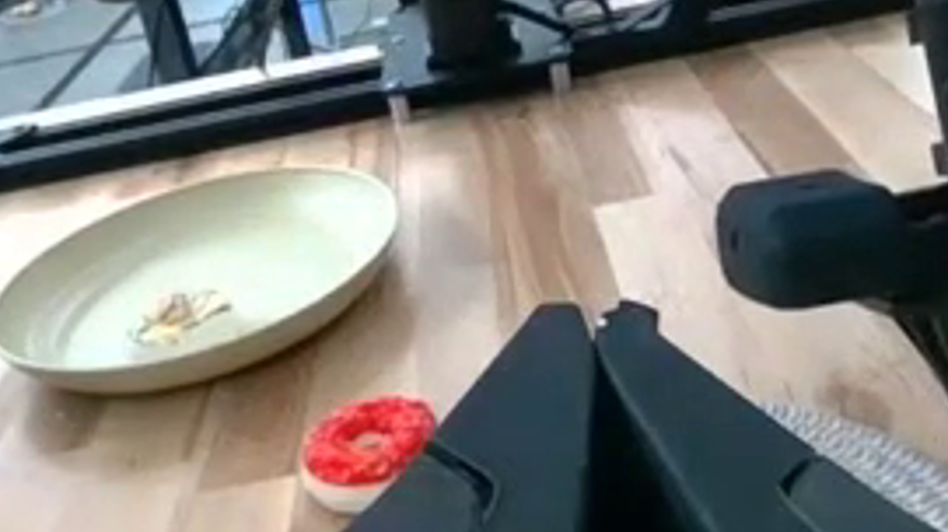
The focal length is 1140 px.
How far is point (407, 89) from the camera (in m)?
0.79
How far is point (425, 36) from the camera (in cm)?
86.0
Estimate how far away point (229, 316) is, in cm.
53.8
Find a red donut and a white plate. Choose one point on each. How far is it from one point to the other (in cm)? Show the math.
Red donut: at (369, 439), depth: about 39.6 cm
White plate: at (274, 236), depth: about 62.5 cm
Gap across the image: about 9.7 cm
Depth gap = 62.5 - 39.6 = 22.9 cm
Total distance = sqrt(gap across the image^2 + depth gap^2) = sqrt(9.7^2 + 22.9^2) = 24.9 cm
